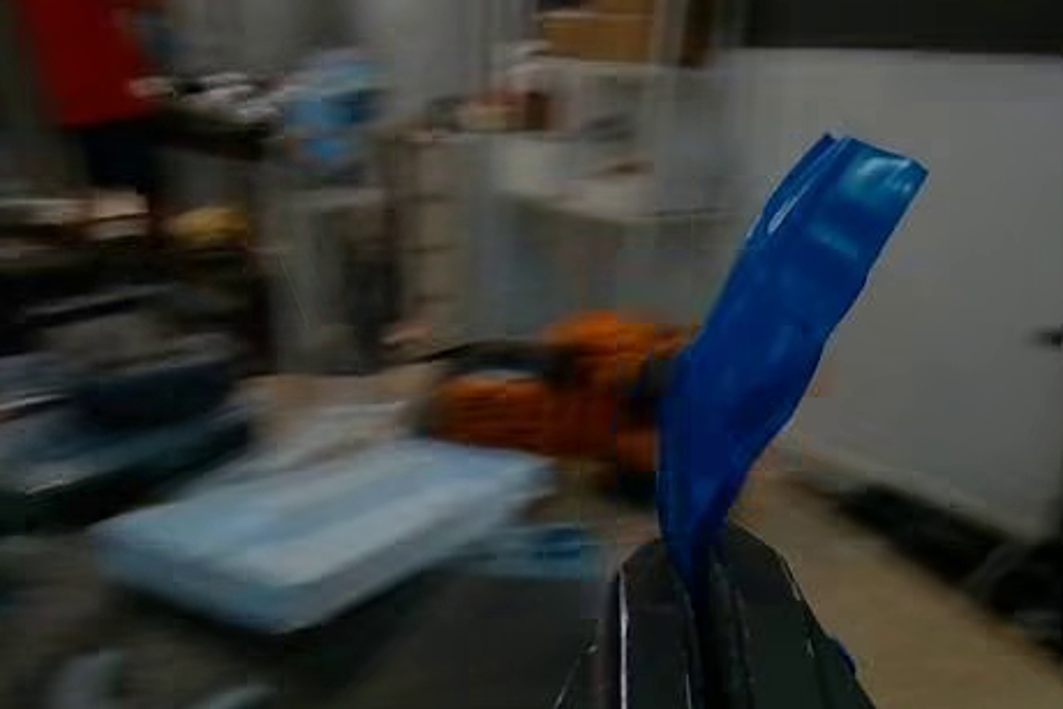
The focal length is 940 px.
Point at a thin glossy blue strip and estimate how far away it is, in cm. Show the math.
Position in the image: (768, 333)
Edges: (658, 525), (869, 145)
Size in pixels = sqrt((869 - 658)^2 + (525 - 145)^2) = 435 px
Actual size: about 4.2 cm
Distance from the camera = focal length * actual size / size in pixels = 940 * 4.2 / 435 = 9.1 cm
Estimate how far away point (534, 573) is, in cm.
41.4
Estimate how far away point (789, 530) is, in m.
0.56
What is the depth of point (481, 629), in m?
0.37
